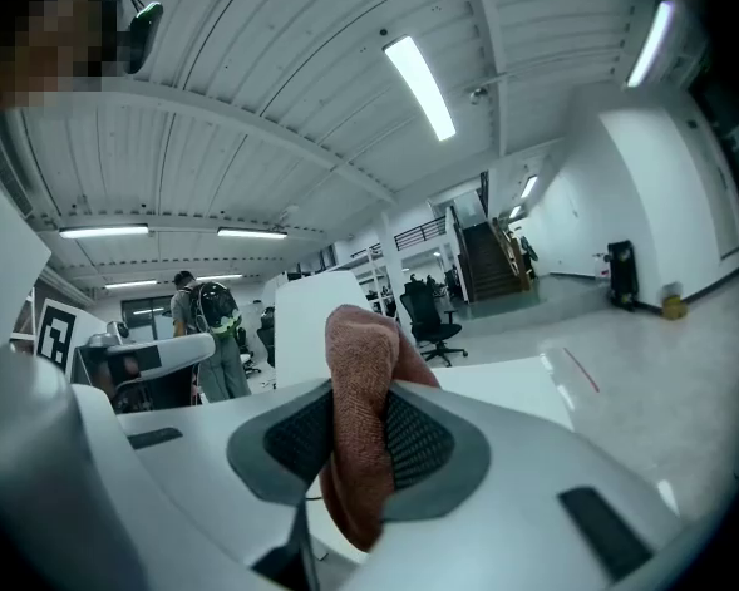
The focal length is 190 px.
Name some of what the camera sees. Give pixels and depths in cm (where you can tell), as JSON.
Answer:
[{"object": "backpack", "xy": [212, 318]}, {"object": "shade", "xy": [311, 306], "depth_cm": 28.2}]

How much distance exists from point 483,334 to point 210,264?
596.0 cm

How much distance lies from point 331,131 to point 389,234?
2183 millimetres

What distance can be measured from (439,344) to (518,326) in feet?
4.642

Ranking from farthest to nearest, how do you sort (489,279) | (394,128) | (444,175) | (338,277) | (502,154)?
(489,279)
(444,175)
(502,154)
(394,128)
(338,277)

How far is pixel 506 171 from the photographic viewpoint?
287.2 cm

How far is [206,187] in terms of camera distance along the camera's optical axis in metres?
1.710

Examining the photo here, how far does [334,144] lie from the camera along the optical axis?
182.0cm

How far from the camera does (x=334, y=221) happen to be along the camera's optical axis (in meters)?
3.913

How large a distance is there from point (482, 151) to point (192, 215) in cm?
463.1

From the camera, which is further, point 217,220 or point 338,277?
point 217,220

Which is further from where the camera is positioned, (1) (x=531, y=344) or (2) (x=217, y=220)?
(2) (x=217, y=220)

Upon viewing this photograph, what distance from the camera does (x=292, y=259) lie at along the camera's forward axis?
479.6 centimetres

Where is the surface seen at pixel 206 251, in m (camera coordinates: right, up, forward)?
(-3.533, 0.926, 3.252)

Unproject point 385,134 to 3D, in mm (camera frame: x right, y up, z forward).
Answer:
(209, 1868, 1796)

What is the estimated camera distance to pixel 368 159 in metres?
2.244

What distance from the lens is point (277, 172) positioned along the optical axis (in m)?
2.002

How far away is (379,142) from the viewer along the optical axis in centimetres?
193.7
